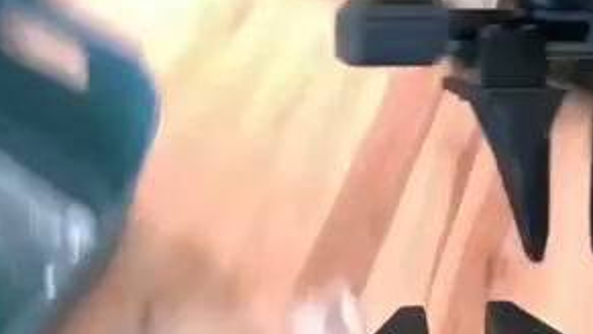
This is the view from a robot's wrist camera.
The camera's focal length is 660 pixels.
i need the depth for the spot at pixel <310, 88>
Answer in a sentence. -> Measured from the camera, the spot at pixel <310, 88> is 0.535 m away.
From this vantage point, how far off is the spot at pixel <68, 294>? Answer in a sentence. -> The estimated depth of the spot at pixel <68, 294> from the camera is 0.352 m.
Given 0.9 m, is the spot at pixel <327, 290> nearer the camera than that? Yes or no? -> Yes.
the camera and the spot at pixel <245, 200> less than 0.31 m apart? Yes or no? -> No.
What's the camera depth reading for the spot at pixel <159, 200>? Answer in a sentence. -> The distance between the lens and the spot at pixel <159, 200> is 0.452 m.
